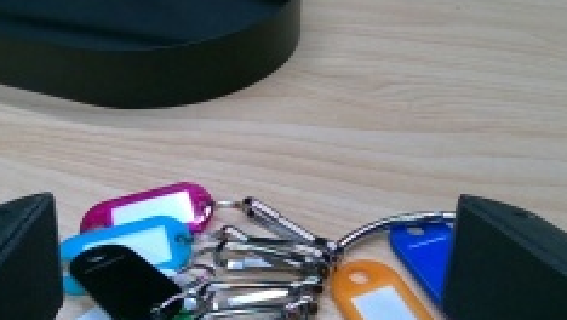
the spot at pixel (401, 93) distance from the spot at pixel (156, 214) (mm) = 132
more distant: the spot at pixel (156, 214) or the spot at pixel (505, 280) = spot at pixel (156, 214)
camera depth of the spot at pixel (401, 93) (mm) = 254
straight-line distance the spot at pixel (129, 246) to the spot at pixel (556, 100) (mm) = 194
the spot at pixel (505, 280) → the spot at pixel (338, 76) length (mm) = 189
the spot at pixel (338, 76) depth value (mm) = 266
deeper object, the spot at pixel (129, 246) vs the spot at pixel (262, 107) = spot at pixel (262, 107)
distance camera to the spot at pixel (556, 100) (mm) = 250
